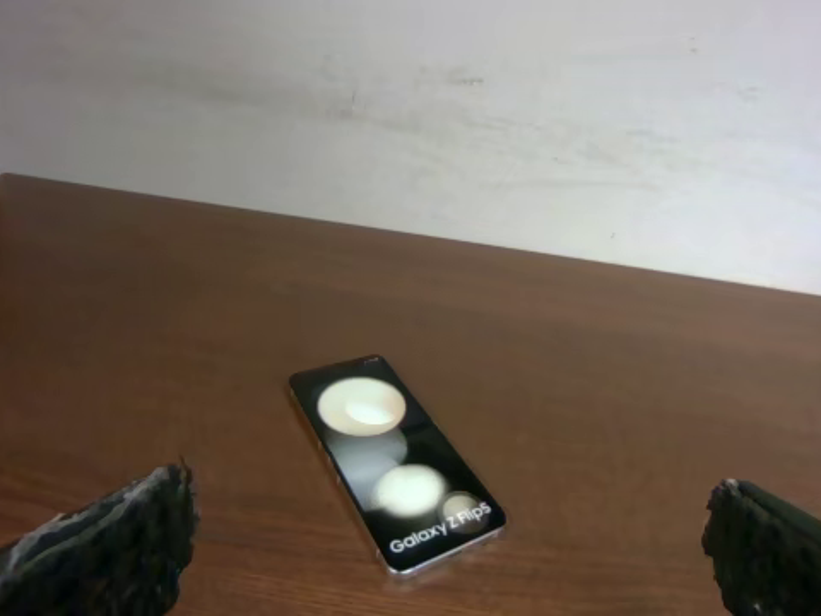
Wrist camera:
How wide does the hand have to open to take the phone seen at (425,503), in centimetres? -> 6.9 cm.
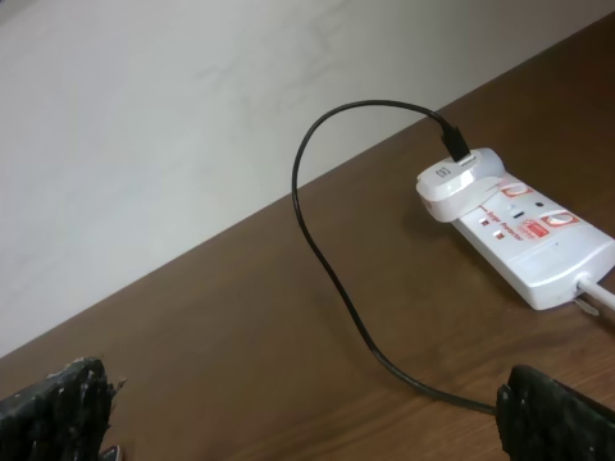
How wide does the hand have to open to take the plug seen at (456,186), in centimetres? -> 4.8 cm.
